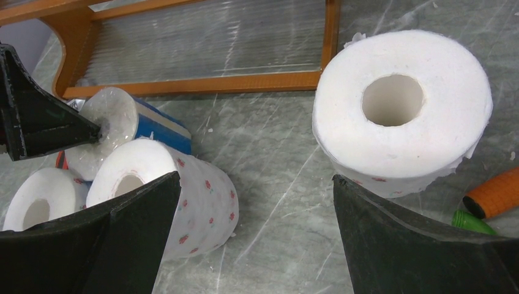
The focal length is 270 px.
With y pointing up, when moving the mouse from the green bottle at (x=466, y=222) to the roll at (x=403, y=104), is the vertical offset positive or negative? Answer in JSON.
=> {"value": "positive"}
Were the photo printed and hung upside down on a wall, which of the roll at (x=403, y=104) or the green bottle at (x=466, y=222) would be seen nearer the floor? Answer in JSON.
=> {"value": "the roll"}
